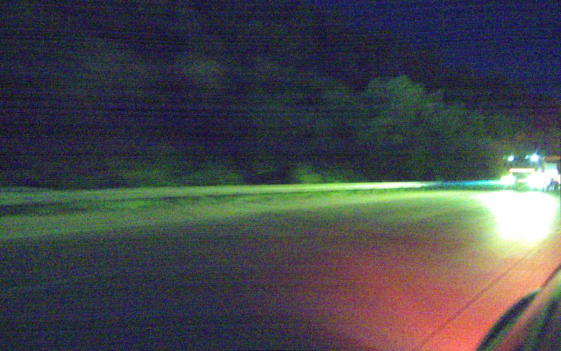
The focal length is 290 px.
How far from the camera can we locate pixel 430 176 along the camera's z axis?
32.3 meters

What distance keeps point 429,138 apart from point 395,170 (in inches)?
387

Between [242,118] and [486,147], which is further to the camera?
[486,147]

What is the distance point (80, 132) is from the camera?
43.8 ft

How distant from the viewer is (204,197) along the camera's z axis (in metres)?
15.4

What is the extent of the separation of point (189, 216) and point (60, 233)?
135 inches

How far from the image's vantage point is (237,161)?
59.7ft

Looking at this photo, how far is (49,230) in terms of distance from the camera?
22.8 feet

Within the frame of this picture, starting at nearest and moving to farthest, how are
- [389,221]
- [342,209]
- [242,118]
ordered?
[389,221], [342,209], [242,118]

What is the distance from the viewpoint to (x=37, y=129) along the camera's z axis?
1210 centimetres

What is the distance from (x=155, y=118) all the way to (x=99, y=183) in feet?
16.0

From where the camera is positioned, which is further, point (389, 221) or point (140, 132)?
point (140, 132)

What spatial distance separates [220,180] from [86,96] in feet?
25.1

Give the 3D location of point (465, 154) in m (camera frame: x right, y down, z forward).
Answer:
(24.84, -2.28, 38.15)

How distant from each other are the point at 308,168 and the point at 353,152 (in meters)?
9.48

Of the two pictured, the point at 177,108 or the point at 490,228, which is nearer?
the point at 490,228

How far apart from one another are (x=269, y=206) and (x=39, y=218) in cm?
770

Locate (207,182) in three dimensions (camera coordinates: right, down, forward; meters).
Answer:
(-3.77, 0.54, 15.86)

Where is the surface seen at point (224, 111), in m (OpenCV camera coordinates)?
(-3.83, -4.28, 21.42)

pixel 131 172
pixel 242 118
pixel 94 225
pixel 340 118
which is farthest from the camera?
pixel 340 118

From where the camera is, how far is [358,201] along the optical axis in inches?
579

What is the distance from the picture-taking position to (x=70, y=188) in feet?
37.9

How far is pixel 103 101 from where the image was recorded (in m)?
15.2
